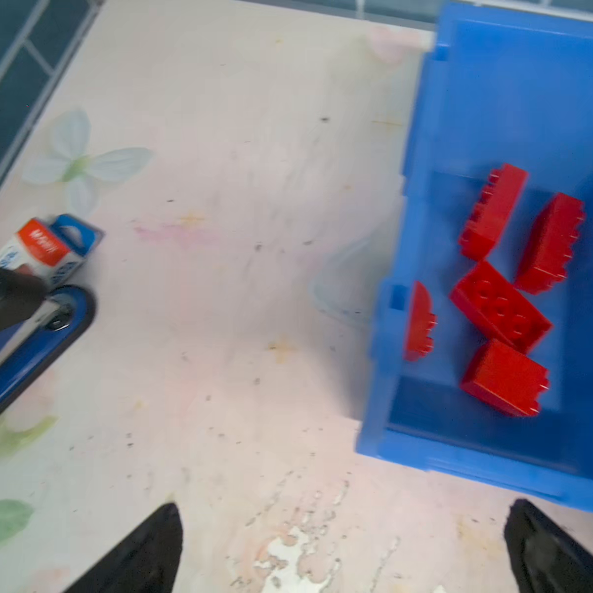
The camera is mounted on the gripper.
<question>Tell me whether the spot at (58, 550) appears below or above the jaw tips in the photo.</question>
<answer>In the photo, the spot at (58, 550) is below the jaw tips.</answer>
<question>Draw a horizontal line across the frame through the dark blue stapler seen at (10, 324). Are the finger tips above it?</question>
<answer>No.</answer>
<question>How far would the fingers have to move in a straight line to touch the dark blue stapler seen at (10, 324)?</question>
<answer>The fingertips are 0.260 m from the dark blue stapler seen at (10, 324).</answer>
